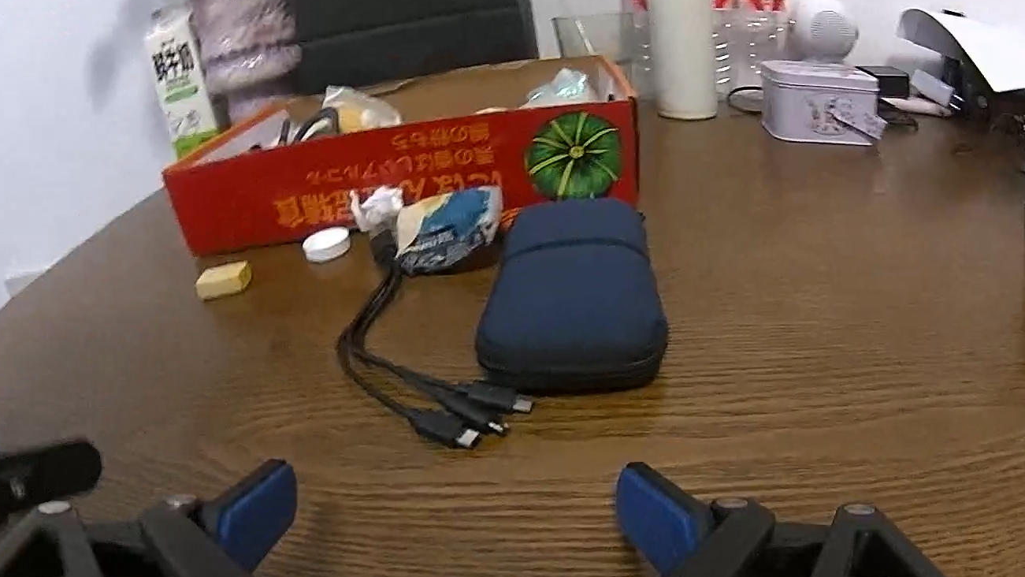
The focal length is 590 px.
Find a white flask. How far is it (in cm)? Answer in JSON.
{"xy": [675, 15], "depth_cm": 46.3}
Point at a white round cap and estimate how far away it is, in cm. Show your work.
Position in the image: (326, 243)
Edge pixels: (303, 251), (350, 238)
Size in pixels = √((350 − 303)² + (251 − 238)²) = 49 px
Physical size ≈ 3.0 cm
Depth = focal length × physical size ÷ size in pixels = 590 × 3.0 ÷ 49 = 36.1 cm
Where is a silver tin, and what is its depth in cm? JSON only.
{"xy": [821, 102], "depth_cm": 40.3}
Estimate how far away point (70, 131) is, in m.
0.816
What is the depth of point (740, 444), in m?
0.176
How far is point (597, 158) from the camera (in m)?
0.327
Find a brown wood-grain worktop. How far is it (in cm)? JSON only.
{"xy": [813, 393], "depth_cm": 18.7}
